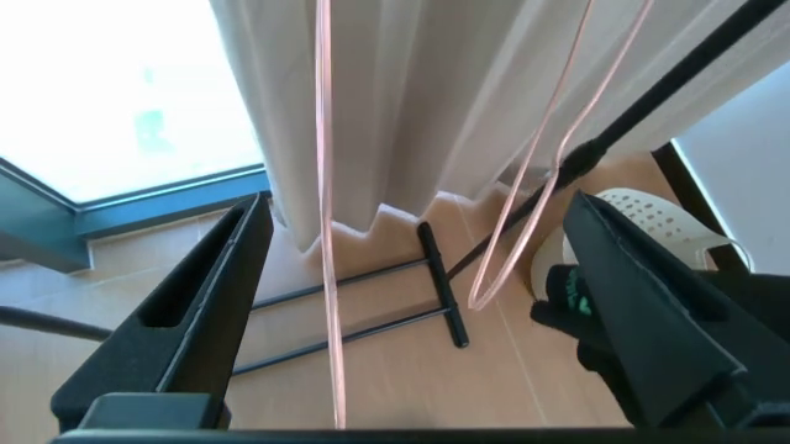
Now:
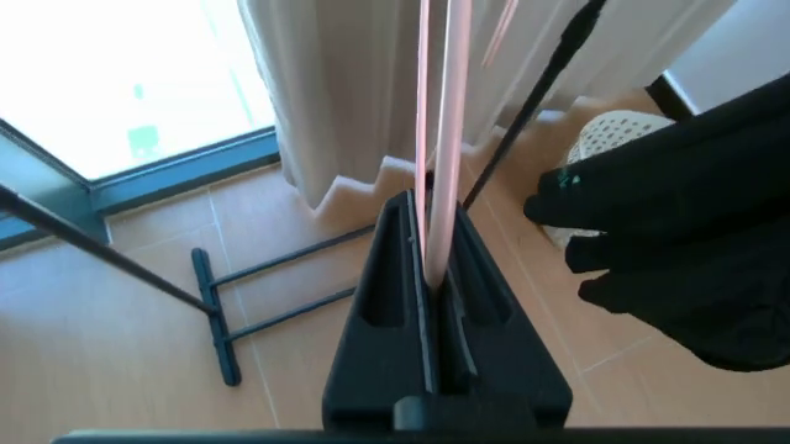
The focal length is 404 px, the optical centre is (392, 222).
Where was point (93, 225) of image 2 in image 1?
[73, 249]
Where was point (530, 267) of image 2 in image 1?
[517, 331]
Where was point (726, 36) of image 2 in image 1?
[738, 115]
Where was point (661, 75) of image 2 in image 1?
[669, 143]
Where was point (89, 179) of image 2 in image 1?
[75, 201]
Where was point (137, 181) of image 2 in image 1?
[125, 208]
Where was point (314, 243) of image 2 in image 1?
[299, 287]
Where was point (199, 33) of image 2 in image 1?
[198, 78]
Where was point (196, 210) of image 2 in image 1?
[183, 241]
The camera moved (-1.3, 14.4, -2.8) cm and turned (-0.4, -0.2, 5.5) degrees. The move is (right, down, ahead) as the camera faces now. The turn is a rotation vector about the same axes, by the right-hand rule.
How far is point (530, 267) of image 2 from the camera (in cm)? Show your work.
Same point in image 1: (517, 331)
Lens distortion: small
With the camera's turn undone = (517, 331) rotated by (0.4, 0.2, -5.5) degrees = (528, 316)
Parallax in y = 316 - 267 = 49 px
Pixels from centre = 316 - 222 = 94 px
Depth = (focal length × move down - pixels from centre × move ahead) / parallax = (404 × 14.4 - 94 × (-2.8)) / 49 = (5817.6 - (-263.2)) / 49 = 6080.8 / 49 = 124.1 cm
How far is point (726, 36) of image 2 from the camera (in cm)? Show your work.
Same point in image 1: (738, 115)
Lens distortion: small
With the camera's turn undone = (738, 115) rotated by (0.4, 0.2, -5.5) degrees = (729, 79)
Parallax in y = 79 - 36 = 43 px
Pixels from centre = 79 - 222 = -143 px
Depth = (focal length × move down - pixels from centre × move ahead) / parallax = (404 × 14.4 - (-143) × (-2.8)) / 43 = (5817.6 - 400.4) / 43 = 5417.2 / 43 = 126.0 cm
